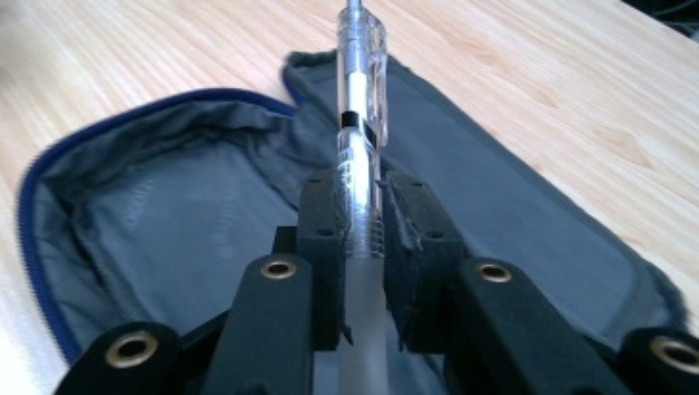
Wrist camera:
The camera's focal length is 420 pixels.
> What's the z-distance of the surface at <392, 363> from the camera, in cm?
17.3 centimetres.
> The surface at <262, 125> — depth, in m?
0.216 metres.
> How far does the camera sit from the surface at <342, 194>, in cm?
9.9 centimetres.
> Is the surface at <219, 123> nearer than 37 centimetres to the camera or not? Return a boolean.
True
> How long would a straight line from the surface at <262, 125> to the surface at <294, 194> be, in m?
0.041 metres.
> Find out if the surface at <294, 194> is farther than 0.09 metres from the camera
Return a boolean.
True
